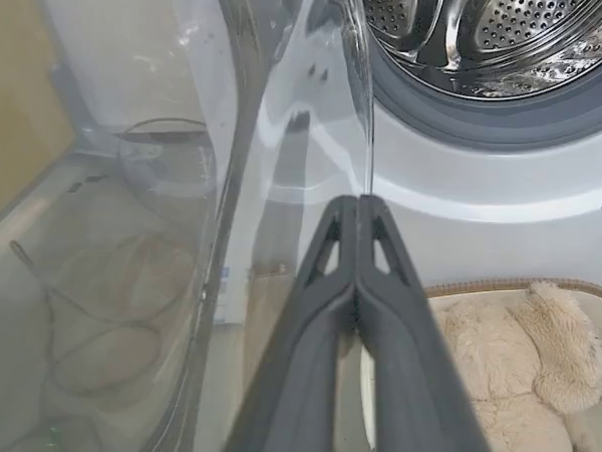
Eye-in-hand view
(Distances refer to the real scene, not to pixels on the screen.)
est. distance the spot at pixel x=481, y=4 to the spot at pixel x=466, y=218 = 0.406 m
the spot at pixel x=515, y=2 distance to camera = 0.681 m
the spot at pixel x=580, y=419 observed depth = 0.511 m
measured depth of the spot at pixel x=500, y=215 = 0.500 m
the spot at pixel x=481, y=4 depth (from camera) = 0.707 m
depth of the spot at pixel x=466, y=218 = 0.505 m
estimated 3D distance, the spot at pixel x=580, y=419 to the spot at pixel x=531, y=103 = 0.344 m
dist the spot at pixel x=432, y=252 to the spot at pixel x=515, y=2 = 0.431 m
